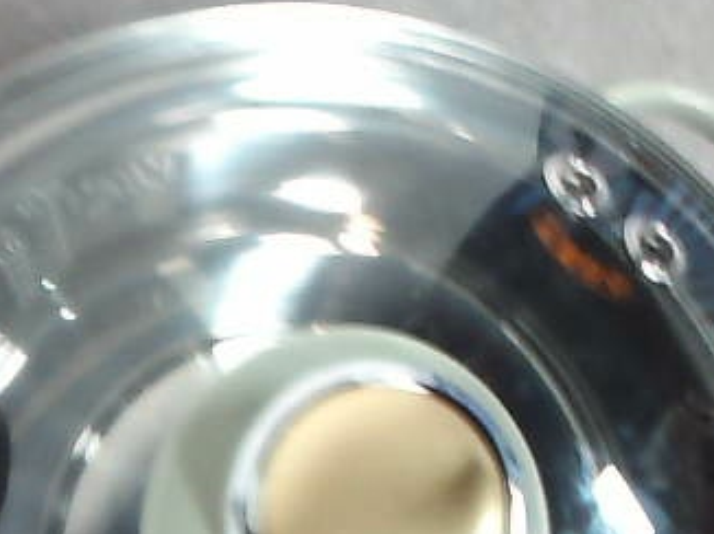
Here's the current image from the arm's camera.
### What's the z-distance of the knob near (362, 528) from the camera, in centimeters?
15.1 cm.

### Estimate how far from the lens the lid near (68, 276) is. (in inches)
9.9 in.

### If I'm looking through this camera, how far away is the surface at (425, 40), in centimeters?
24.0 cm.

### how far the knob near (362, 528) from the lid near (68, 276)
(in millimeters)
130 mm.

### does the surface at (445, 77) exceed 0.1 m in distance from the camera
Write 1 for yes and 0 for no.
1

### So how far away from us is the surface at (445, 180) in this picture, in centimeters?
26.1 cm.

